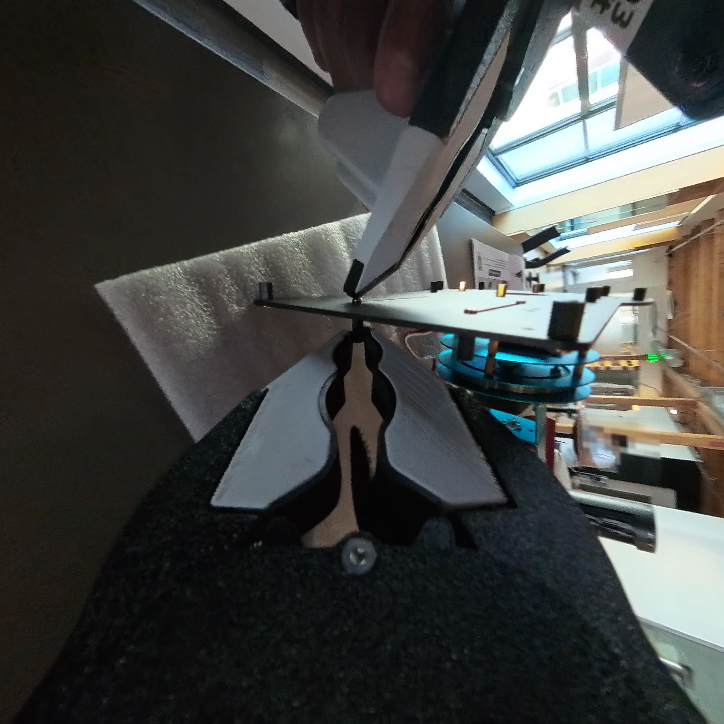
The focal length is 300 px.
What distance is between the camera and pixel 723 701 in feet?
10.719

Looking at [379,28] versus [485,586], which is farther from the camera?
[379,28]

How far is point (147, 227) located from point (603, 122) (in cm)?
447.7

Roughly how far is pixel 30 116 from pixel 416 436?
0.482 feet

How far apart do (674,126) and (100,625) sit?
209.99 inches

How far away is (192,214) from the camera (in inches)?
4.96

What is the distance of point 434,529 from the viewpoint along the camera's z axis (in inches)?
2.30

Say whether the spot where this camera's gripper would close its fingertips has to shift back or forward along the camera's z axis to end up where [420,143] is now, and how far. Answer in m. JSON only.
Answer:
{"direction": "back", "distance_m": 0.044}

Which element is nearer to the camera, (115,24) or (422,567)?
(422,567)

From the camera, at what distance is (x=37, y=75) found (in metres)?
0.092

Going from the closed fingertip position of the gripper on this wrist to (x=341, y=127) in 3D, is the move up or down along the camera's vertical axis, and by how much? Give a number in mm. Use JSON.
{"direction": "up", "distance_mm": 82}

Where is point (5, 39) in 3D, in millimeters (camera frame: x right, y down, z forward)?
(-102, -93, 87)

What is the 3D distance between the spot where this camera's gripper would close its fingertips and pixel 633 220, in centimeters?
600.9

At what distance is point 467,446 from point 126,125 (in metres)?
0.157

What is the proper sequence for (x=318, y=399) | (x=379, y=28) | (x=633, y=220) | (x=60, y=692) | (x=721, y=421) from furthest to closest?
1. (x=721, y=421)
2. (x=633, y=220)
3. (x=379, y=28)
4. (x=318, y=399)
5. (x=60, y=692)

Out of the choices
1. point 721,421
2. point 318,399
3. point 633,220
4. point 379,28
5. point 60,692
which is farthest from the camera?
point 721,421

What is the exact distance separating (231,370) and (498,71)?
159mm

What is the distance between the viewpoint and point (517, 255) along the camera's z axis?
0.621m

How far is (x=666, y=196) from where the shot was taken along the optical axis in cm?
385.9

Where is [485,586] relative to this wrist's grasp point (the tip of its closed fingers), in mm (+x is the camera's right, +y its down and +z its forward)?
(20, 50, -104)

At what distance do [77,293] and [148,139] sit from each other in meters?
0.065

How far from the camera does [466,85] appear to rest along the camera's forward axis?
99 mm

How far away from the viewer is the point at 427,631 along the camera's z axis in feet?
0.142

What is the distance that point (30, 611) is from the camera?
0.088m

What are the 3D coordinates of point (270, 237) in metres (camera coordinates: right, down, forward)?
(-0.047, -0.064, 0.155)

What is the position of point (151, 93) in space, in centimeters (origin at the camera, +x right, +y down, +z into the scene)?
(-8.0, -10.2, 11.6)

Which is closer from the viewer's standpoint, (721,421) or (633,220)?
(633,220)
